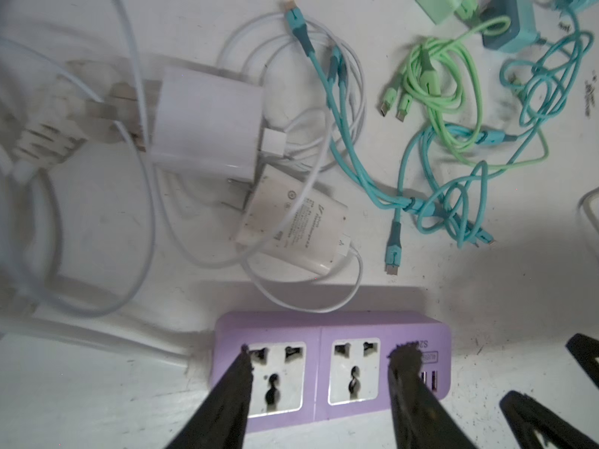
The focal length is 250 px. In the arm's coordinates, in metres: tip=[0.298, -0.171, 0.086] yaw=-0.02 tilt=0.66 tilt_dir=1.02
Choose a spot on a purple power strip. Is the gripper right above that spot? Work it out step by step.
Purple power strip: at (322, 324)
Where the gripper would land: (283, 326)
Offset right in the picture ≈ 0.024 m
Offset up in the picture ≈ -0.003 m
Picture right, in the arm's axes = (cos(yaw), sin(yaw)) = (cos(-0.02), sin(-0.02)) = (1.000, -0.020)
Picture up, in the arm's axes = (-sin(yaw), cos(yaw)) = (0.020, 1.000)
Move = offset right * picture right + offset up * picture up = 0.024 * (1.000, -0.020) + (-0.003) * (0.020, 1.000) = (0.024, -0.003) m
Goal = tip + move = (0.298, -0.171) + (0.024, -0.003) = (0.322, -0.174) m
Distance to move = sqrt(0.024^2 + (-0.003)^2) = 0.024 m
Lined up (within 0.02 m)? 0.024 >= 0.02, so no
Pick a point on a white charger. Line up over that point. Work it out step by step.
White charger: at (294, 229)
Where the gripper would land: (283, 326)
Offset right in the picture ≈ 0.008 m
Offset up in the picture ≈ 0.050 m
Picture right, in the arm's axes = (cos(yaw), sin(yaw)) = (cos(-0.02), sin(-0.02)) = (1.000, -0.020)
Picture up, in the arm's axes = (-sin(yaw), cos(yaw)) = (0.020, 1.000)
Move = offset right * picture right + offset up * picture up = 0.008 * (1.000, -0.020) + 0.050 * (0.020, 1.000) = (0.009, 0.050) m
Goal = tip + move = (0.298, -0.171) + (0.009, 0.050) = (0.307, -0.121) m
Distance to move = sqrt(0.009^2 + 0.050^2) = 0.051 m
Lined up before the move (within 0.02 m)? 0.051 >= 0.02, so no
